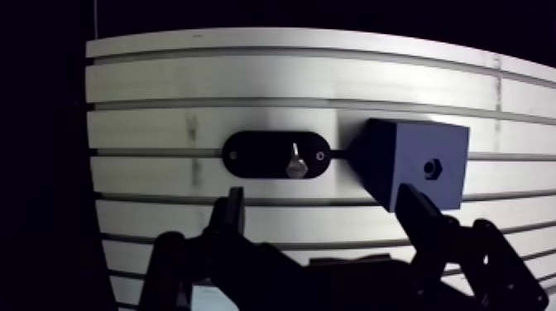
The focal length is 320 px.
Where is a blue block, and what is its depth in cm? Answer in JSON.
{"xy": [417, 161], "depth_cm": 23.9}
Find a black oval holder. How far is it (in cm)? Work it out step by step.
Position in the image: (275, 155)
Endpoints: (221, 155), (331, 155)
Size in pixels = 331 - 221 = 110 px
Physical size ~ 10.5 cm
Depth = focal length * physical size / size in pixels = 320 * 10.5 / 110 = 30.5 cm
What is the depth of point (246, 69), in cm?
29.6
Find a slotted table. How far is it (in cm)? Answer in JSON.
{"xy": [247, 82], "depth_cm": 29.8}
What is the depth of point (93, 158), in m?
0.314
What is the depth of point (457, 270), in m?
0.340
